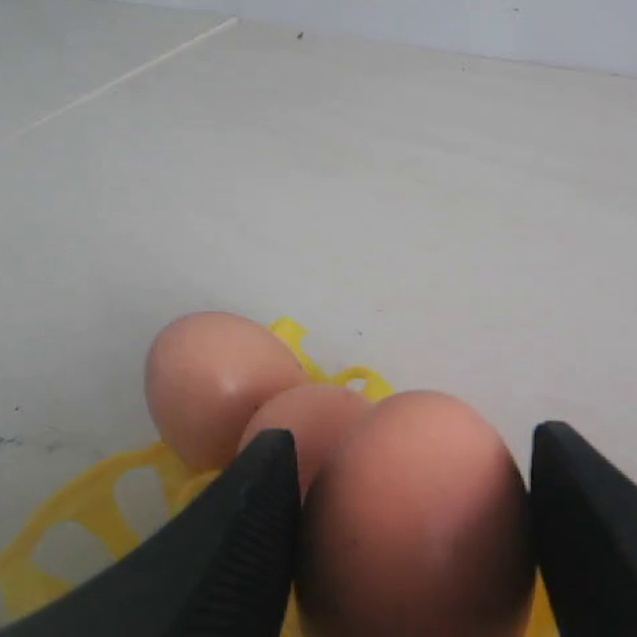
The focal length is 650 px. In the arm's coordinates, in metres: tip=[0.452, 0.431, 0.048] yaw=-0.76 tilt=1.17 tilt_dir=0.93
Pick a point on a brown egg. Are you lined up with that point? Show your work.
Brown egg: at (413, 519)
Where the gripper would land if lowered straight down: (412, 476)
Gap right in the picture ≈ 0.004 m
Gap up in the picture ≈ -0.016 m
Picture right, in the arm's axes = (cos(yaw), sin(yaw)) = (cos(-0.76), sin(-0.76)) = (0.725, -0.689)
Picture up, in the arm's axes = (-sin(yaw), cos(yaw)) = (0.689, 0.725)
Move = gap right × picture right + gap up × picture up = 0.004 × (0.725, -0.689) + (-0.016) × (0.689, 0.725) = (-0.008, -0.014) m
Target = tip + move = (0.452, 0.431) + (-0.008, -0.014) = (0.444, 0.417) m
Length of the move = √((-0.008)² + (-0.014)²) = 0.016 m
Lined up (within 0.02 m)? 0.016 < 0.02, so yes
